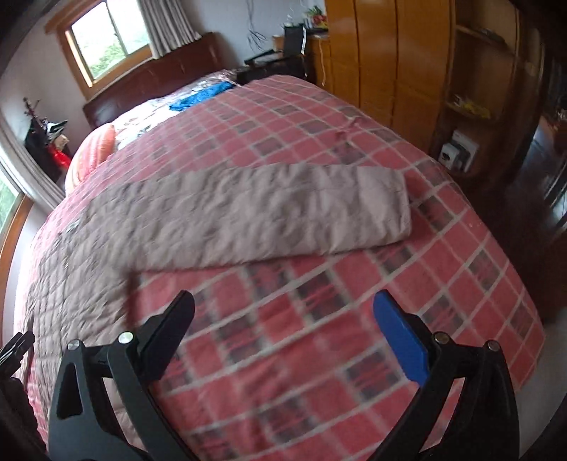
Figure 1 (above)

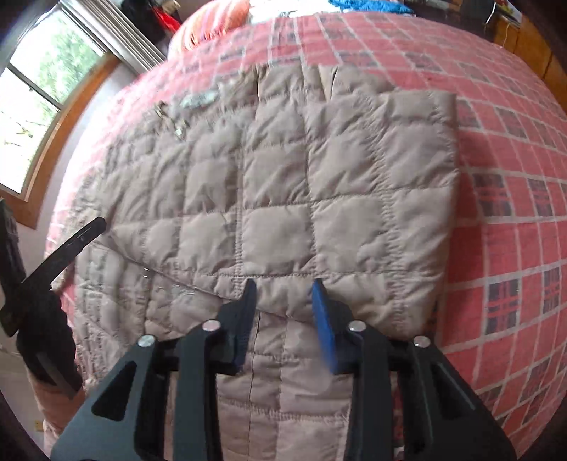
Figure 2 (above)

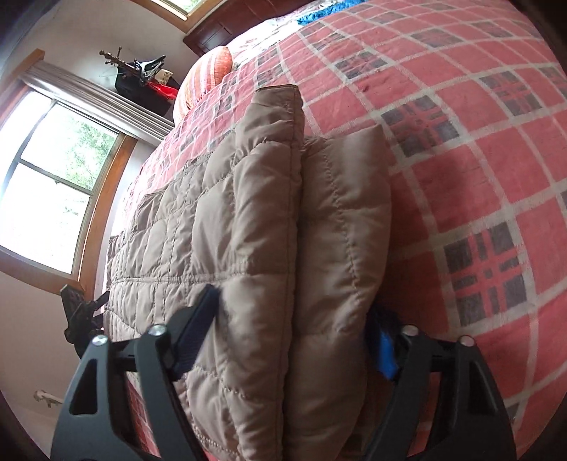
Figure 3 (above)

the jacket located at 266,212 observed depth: 3.5 in
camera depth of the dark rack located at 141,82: 55.0 in
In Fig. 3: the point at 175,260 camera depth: 5.9 in
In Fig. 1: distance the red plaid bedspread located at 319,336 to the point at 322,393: 2.0 in
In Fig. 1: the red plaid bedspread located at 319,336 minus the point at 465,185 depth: -30.2 in
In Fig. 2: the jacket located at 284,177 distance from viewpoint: 5.7 in
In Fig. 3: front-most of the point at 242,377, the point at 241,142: the point at 242,377
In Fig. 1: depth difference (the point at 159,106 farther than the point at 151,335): 60.4 in
